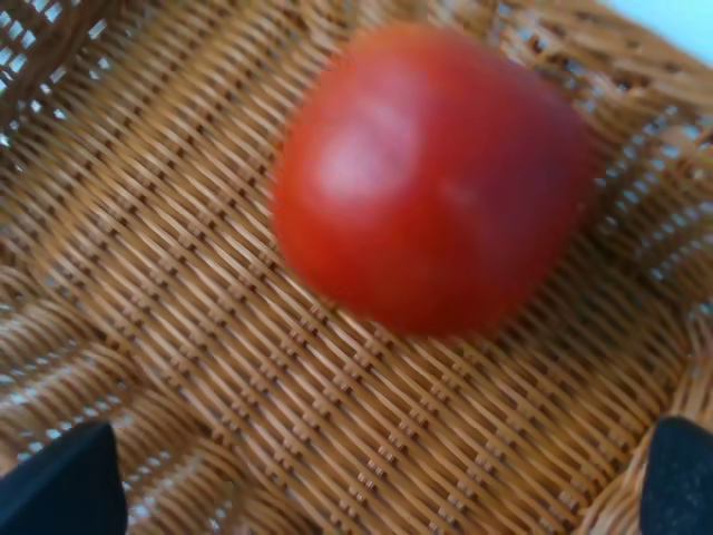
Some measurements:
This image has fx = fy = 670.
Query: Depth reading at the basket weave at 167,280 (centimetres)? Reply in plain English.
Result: It's roughly 23.2 cm from the lens.
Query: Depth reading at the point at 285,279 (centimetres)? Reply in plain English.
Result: That's 22.7 cm.
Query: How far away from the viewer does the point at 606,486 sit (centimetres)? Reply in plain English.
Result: The point at 606,486 sits about 19.9 cm away.
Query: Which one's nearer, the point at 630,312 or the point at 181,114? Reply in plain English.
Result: That would be the point at 630,312.
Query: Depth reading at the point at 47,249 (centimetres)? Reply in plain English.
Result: 24.0 cm, roughly.
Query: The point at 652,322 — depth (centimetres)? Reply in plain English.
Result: It's roughly 20.9 cm from the lens.
